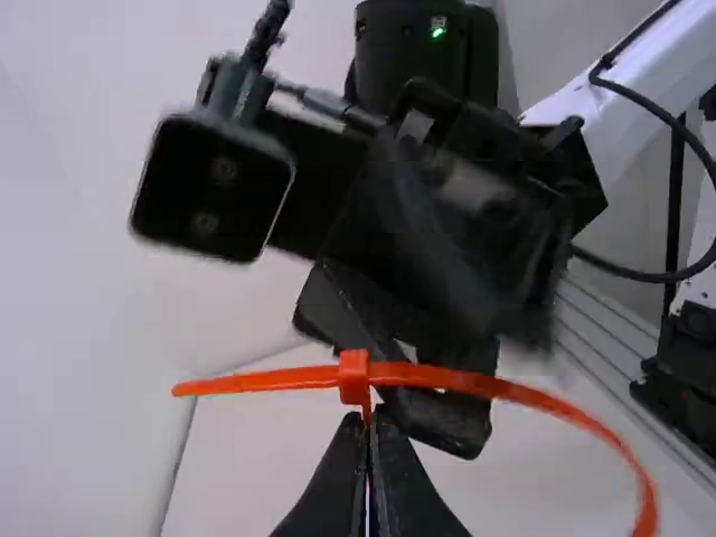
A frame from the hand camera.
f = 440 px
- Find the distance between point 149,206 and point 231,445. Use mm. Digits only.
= 721
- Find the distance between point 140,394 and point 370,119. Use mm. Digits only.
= 739
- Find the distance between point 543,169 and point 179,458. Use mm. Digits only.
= 829
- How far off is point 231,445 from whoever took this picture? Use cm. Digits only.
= 75.5
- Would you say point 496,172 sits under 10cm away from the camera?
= no
